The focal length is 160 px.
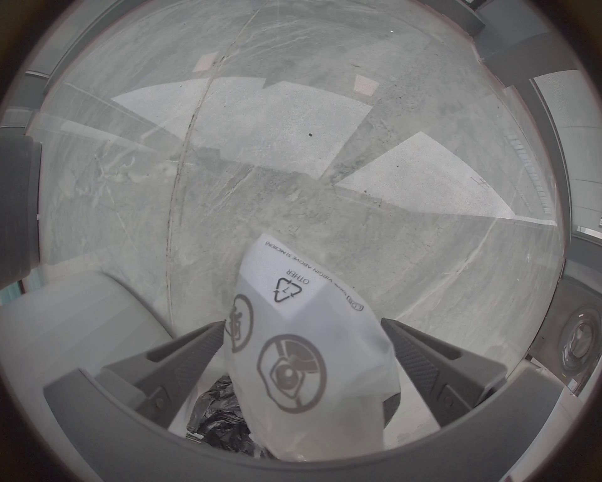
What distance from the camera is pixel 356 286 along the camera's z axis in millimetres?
111
